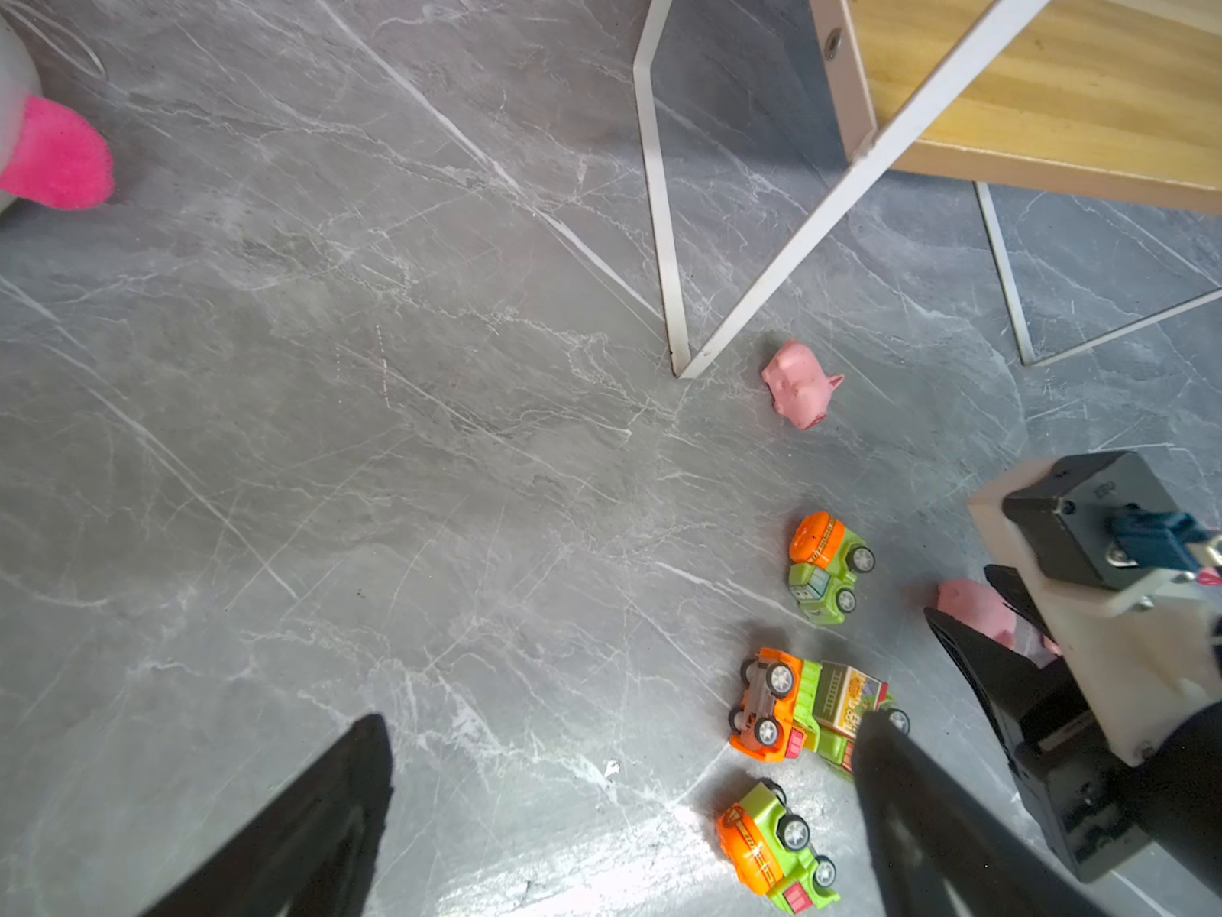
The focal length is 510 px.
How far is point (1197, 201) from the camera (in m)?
0.199
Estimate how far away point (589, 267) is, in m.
0.296
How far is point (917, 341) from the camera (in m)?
0.357
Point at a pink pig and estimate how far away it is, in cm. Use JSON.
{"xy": [793, 374], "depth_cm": 28.9}
